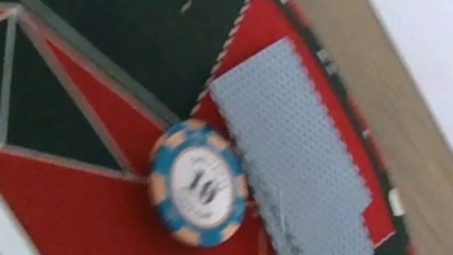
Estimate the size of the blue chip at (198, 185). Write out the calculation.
Actual size ~ 4.2 cm
Opposite edges: (170, 128), (226, 241)
Size in pixels = sqrt((226 - 170)**2 + (241 - 128)**2) = 126 px
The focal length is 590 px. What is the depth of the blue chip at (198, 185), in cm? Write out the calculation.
Distance from the camera = focal length * actual size / size in pixels = 590 * 4.2 / 126 = 19.7 cm
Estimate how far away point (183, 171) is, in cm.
19.1
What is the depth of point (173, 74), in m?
0.209
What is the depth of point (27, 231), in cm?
15.7
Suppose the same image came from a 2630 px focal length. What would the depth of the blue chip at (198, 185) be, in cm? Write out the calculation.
Distance from the camera = focal length * actual size / size in pixels = 2630 * 4.2 / 126 = 87.7 cm
